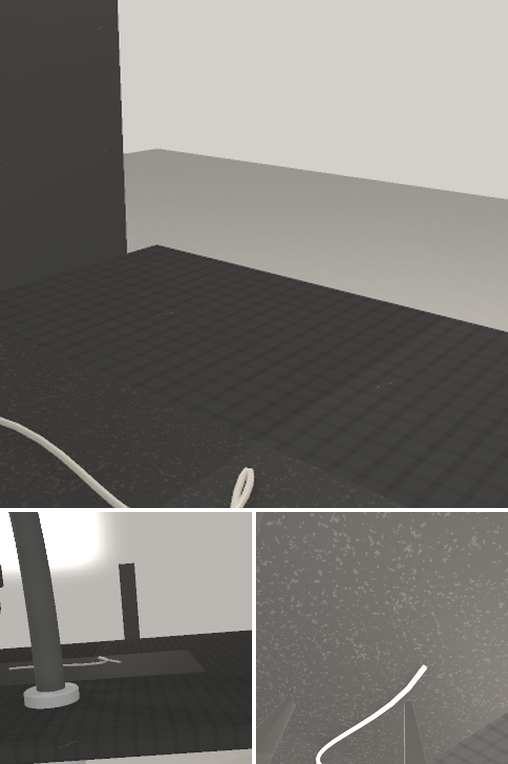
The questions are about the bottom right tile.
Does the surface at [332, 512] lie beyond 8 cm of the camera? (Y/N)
Y.
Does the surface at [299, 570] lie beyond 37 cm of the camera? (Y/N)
N.
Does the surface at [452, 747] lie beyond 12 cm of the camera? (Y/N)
Y.
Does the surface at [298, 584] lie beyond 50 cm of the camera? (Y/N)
N.
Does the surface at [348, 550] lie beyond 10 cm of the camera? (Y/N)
Y.
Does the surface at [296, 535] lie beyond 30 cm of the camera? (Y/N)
N.
